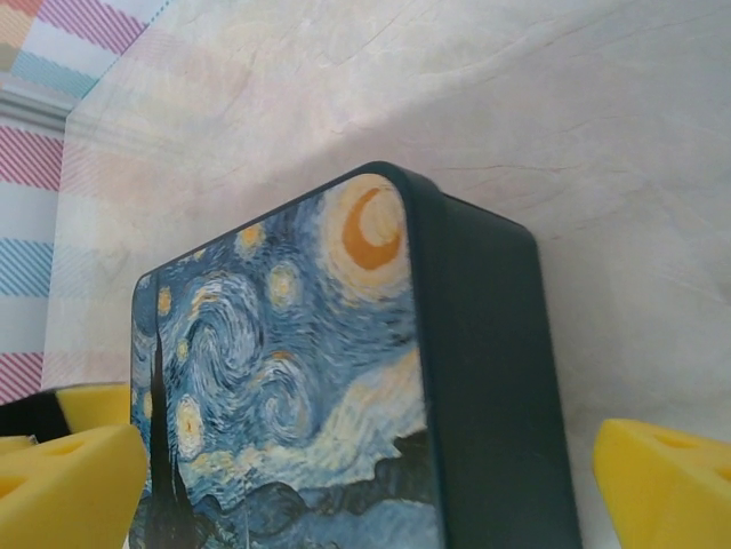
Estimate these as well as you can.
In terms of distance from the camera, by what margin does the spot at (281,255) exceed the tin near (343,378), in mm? 22 mm
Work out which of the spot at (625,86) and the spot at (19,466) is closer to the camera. the spot at (19,466)
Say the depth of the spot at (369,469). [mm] 105 mm
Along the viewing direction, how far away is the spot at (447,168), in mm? 188 mm
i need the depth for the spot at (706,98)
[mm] 128 mm
